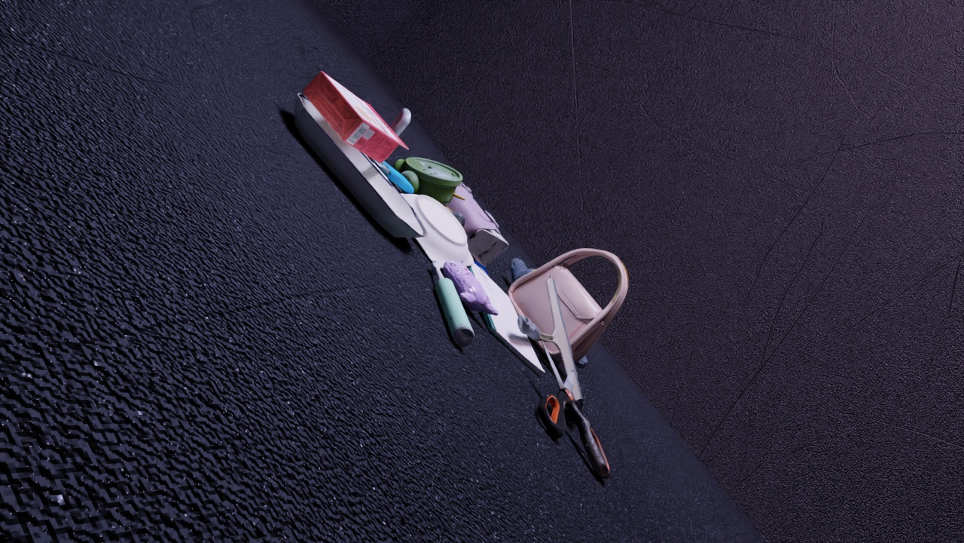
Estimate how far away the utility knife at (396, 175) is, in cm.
111.9
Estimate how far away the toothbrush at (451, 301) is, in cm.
91.4
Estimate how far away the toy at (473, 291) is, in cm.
104.5
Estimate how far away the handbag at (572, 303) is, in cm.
138.4
